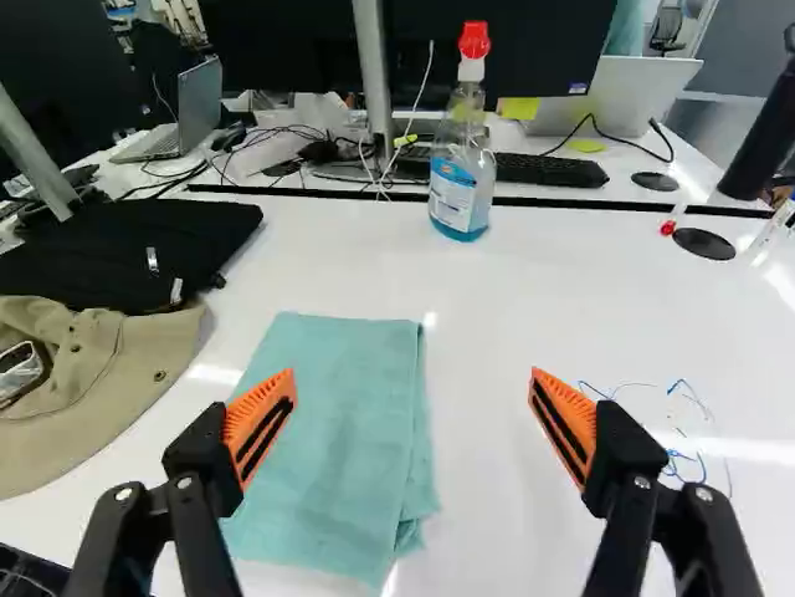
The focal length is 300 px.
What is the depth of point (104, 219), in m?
0.475
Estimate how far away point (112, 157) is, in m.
0.836
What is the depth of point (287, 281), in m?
0.425
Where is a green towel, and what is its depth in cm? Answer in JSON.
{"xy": [340, 491], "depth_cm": 22.7}
